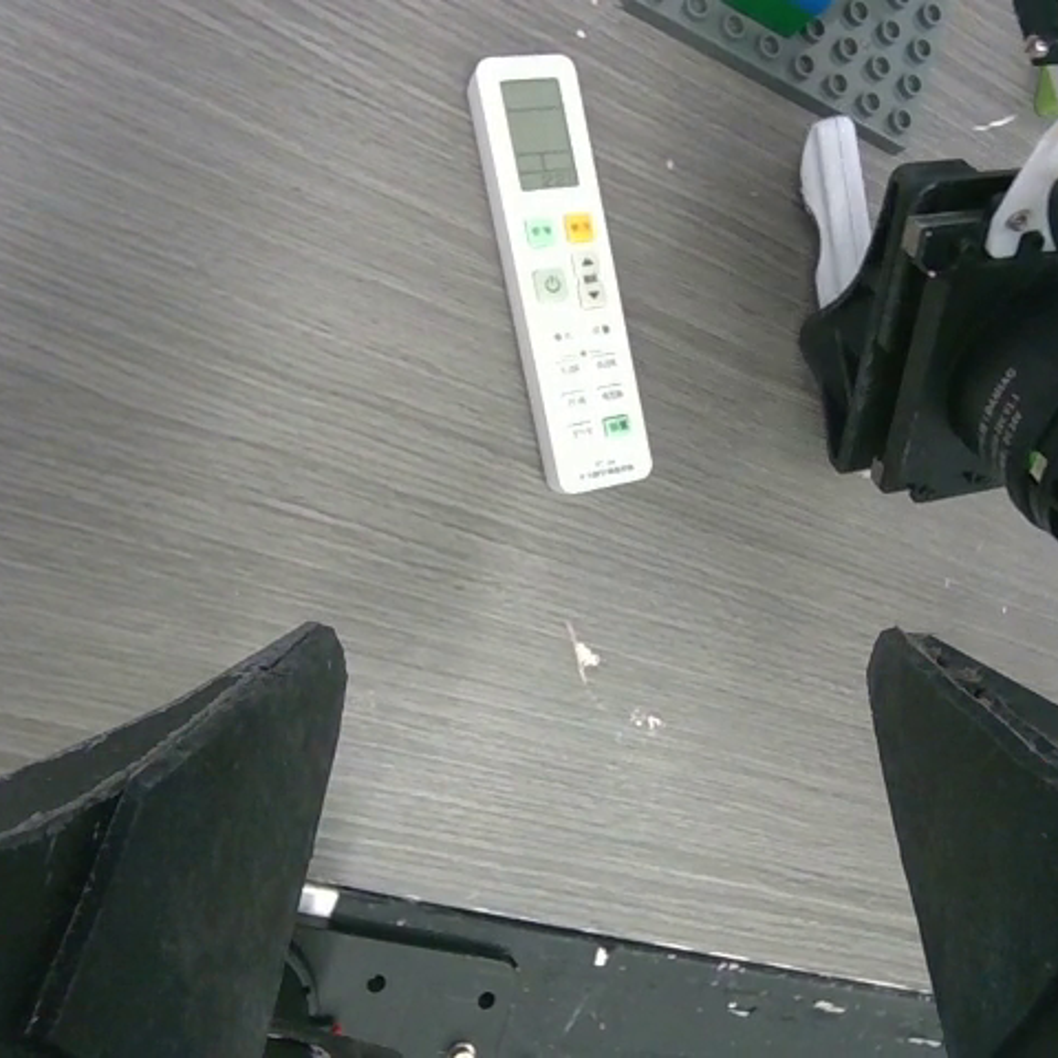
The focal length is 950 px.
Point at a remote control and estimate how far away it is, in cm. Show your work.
Pixel: (527, 100)
Edge pixels: (505, 281), (611, 260)
Span in the image = √((611 - 505)² + (281 - 260)²) = 108 px
Physical span ≈ 3.8 cm
Depth = focal length × physical span / span in the image = 950 × 3.8 / 108 = 33.4 cm
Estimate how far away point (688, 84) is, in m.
0.36
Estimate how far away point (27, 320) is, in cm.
28.8
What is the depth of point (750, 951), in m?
0.39
